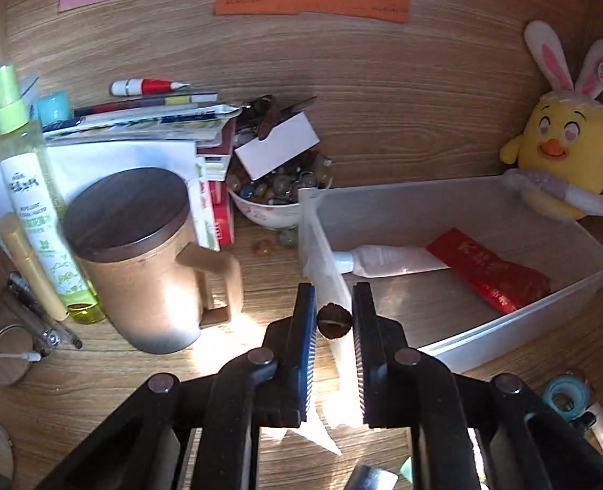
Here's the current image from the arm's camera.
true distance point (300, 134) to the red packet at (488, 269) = 0.219 m
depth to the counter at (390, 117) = 0.362 m
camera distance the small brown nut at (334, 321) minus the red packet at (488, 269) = -0.154 m
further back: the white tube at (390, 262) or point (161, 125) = the white tube at (390, 262)
